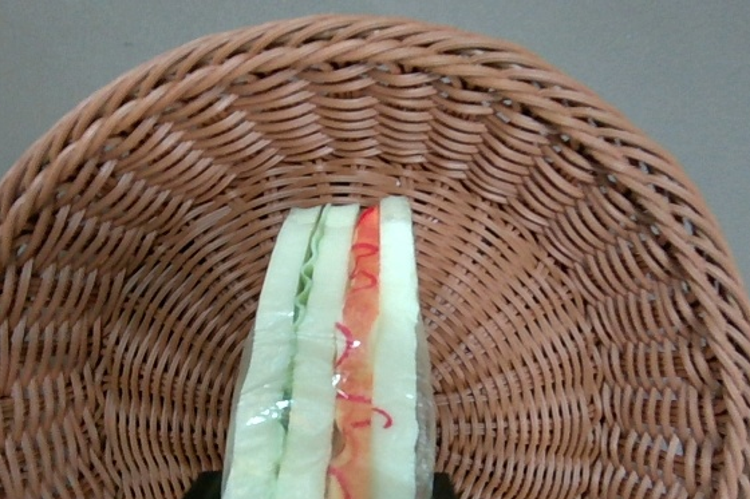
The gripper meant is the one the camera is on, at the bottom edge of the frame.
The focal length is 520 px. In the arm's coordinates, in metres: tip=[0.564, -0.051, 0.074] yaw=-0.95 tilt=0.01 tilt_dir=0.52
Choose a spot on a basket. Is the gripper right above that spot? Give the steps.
Basket: at (599, 371)
Going straight down, the gripper lands at: (328, 494)
Error right in the image ≈ 0.111 m
Error up in the image ≈ 0.024 m
Image right, in the arm's axes = (cos(yaw), sin(yaw)) = (cos(-0.95), sin(-0.95)) = (0.582, -0.813)
Image up, in the arm's axes = (-sin(yaw), cos(yaw)) = (0.813, 0.582)
Move = error right × image right + error up × image up = 0.111 × (0.582, -0.813) + 0.024 × (0.813, 0.582) = (0.084, -0.076) m
Goal = tip + move = (0.564, -0.051) + (0.084, -0.076) = (0.648, -0.127) m
Distance to move = √(0.084² + (-0.076)²) = 0.113 m
Lined up (within 0.02 m)? 0.113 ≥ 0.02, so no
